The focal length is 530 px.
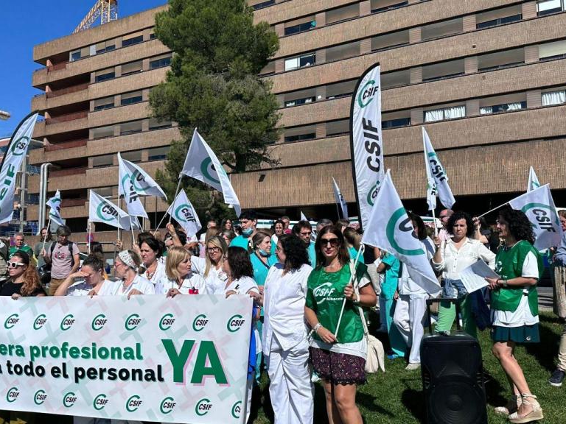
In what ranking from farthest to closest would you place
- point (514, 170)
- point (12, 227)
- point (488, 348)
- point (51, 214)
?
1. point (12, 227)
2. point (514, 170)
3. point (51, 214)
4. point (488, 348)

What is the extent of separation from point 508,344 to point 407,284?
2062mm

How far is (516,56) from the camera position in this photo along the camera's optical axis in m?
31.2

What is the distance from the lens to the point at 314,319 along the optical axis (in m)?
4.42

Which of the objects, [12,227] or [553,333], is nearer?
[553,333]

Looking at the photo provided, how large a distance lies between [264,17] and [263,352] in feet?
124

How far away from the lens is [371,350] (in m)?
5.30

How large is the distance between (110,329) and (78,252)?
550cm

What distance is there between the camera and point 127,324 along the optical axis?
4952mm

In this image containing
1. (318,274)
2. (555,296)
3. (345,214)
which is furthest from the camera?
(345,214)

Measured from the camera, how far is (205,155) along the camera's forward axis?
10.4m

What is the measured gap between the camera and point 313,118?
1459 inches

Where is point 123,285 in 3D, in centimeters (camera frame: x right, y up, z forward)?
(-164, -76, 542)

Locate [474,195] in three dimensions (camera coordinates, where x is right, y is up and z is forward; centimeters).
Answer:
(1024, 89, 2913)

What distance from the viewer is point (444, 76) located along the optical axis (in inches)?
1301

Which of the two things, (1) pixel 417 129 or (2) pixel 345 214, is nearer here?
(2) pixel 345 214

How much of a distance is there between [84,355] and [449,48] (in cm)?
3219

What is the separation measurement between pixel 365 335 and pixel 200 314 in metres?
1.48

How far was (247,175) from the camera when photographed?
34.5m

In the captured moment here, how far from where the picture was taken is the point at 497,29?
3142 cm

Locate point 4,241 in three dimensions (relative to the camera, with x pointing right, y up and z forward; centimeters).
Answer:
(-505, -54, 943)

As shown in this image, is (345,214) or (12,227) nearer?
(345,214)

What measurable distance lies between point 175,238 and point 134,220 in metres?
4.89
